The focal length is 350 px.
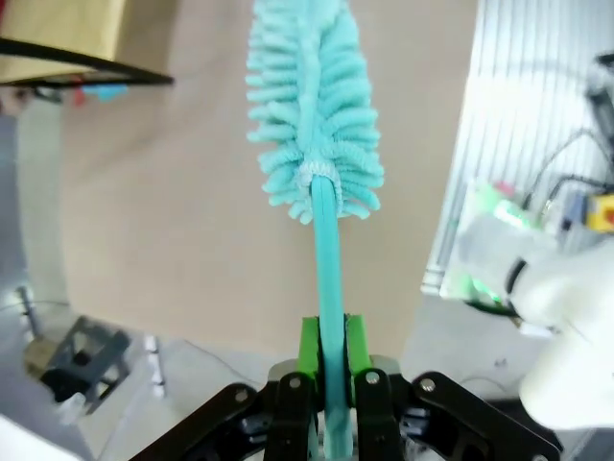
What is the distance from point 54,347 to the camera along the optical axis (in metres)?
1.652

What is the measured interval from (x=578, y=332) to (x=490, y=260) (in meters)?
0.240

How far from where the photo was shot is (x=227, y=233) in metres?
0.482

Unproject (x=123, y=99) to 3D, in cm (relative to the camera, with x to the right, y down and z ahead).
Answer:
(-26.9, -19.6, 42.1)

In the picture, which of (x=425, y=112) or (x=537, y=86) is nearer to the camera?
(x=425, y=112)

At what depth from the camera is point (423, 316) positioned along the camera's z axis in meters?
1.488

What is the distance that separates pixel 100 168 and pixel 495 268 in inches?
24.85

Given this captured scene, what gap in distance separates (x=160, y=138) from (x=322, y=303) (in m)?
0.409

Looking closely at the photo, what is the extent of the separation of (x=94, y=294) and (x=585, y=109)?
39.92 inches

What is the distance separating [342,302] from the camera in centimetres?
13.1

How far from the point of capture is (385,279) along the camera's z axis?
1.646ft

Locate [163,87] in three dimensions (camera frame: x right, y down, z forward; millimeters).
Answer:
(-202, -204, 418)

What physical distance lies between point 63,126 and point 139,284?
287 millimetres

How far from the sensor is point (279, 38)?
0.150 m

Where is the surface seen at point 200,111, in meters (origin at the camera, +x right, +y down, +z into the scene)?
(-0.149, -0.167, 0.429)

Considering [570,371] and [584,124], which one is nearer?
[570,371]

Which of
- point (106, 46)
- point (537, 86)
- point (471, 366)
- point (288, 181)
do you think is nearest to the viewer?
point (288, 181)

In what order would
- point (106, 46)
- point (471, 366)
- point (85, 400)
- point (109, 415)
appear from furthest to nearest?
point (109, 415) > point (471, 366) > point (85, 400) > point (106, 46)

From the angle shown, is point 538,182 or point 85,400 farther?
point 85,400

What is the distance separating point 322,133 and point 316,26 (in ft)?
0.187

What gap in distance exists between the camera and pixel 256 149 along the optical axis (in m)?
0.445

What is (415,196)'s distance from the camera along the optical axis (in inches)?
18.14

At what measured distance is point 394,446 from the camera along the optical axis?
75 millimetres
